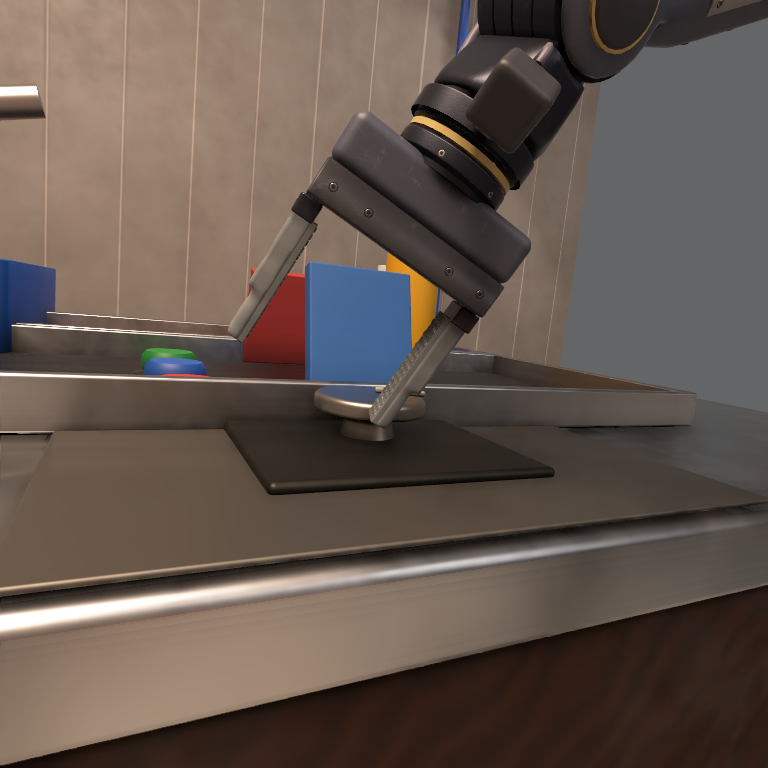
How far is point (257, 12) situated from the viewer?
4.006ft

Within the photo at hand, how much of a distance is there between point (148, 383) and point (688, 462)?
16.03 inches

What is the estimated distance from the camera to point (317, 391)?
360 mm

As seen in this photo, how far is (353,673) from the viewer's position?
206 millimetres

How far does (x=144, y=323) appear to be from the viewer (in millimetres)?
928

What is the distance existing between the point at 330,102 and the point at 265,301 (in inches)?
48.38

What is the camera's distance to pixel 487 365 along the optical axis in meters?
0.89

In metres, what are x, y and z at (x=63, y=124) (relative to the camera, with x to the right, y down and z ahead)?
(-0.658, -0.533, 1.101)

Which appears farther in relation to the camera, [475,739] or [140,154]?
[140,154]

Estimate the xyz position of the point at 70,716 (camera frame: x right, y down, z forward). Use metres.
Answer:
(-0.095, 0.101, 0.163)

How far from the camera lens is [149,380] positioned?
34.3cm

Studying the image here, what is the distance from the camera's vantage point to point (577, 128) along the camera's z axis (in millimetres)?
1660

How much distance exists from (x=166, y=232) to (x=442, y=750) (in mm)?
1214

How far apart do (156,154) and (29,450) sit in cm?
107.9

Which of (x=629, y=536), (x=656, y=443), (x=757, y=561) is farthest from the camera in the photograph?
(x=656, y=443)

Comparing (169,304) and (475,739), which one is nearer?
(475,739)

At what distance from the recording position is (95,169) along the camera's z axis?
1.14m

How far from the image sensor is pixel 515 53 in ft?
0.62

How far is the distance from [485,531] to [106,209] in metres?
1.21

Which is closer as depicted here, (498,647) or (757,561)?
(498,647)

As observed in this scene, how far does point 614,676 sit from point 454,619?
13.4cm

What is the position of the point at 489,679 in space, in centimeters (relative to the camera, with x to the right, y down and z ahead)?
(4.9, 13.9, 25.2)

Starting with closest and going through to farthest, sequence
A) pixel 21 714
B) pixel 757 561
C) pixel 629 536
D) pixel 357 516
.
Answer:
1. pixel 21 714
2. pixel 357 516
3. pixel 629 536
4. pixel 757 561
